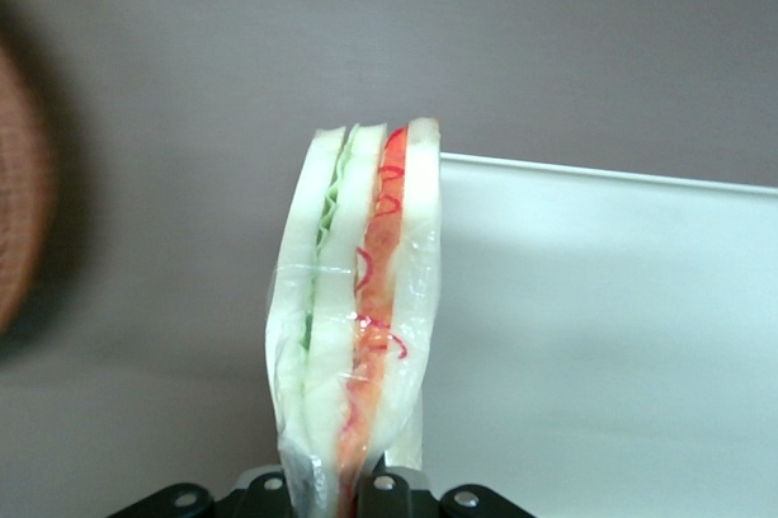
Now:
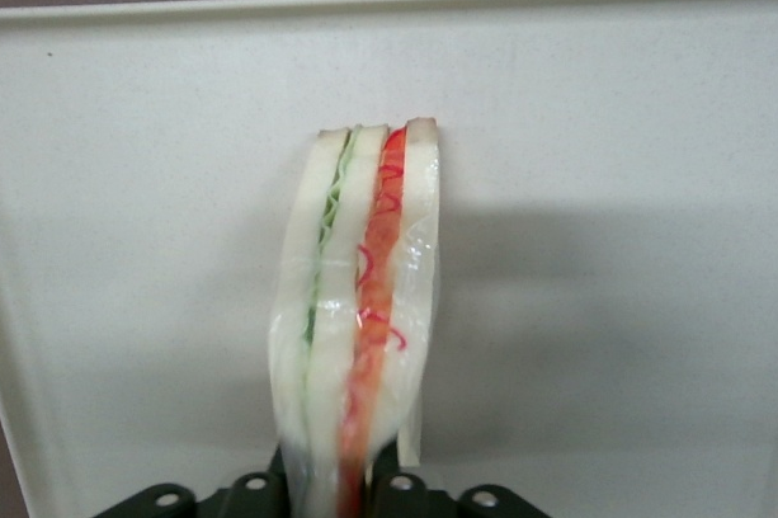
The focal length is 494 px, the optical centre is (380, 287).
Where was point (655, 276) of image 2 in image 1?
[741, 351]
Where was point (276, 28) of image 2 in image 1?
[541, 174]
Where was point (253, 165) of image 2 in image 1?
[505, 251]
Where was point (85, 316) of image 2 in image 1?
hidden
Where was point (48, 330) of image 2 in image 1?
hidden
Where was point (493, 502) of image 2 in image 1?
on the gripper
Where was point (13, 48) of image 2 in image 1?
hidden
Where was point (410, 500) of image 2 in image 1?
on the gripper
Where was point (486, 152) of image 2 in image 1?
[652, 264]
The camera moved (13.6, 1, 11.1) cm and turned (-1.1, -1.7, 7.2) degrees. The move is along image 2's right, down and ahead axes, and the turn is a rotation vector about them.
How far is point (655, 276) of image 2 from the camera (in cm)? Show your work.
Match in image 1: (741, 351)
Lens distortion: small
Without the rotation = (741, 351) rotated by (1.1, 1.7, -7.2) degrees = (768, 295)
Shift in x = 768 − 655 = 113 px
Pixels from centre = 768 − 380 = 388 px
Depth = (focal length × move right − pixels from centre × move ahead) / shift = (494 × 13.6 − 388 × 11.1) / 113 = (6718.4 − 4306.8) / 113 = 2411.6 / 113 = 21.3 cm
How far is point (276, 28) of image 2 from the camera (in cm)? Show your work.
Match in image 1: (541, 174)
Lens distortion: small
Without the rotation = (541, 174) rotated by (1.1, 1.7, -7.2) degrees = (542, 142)
Shift in x = 542 − 276 = 266 px
Pixels from centre = 542 − 380 = 162 px
Depth = (focal length × move right − pixels from centre × move ahead) / shift = (494 × 13.6 − 162 × 11.1) / 266 = (6718.4 − 1798.2) / 266 = 4920.2 / 266 = 18.5 cm
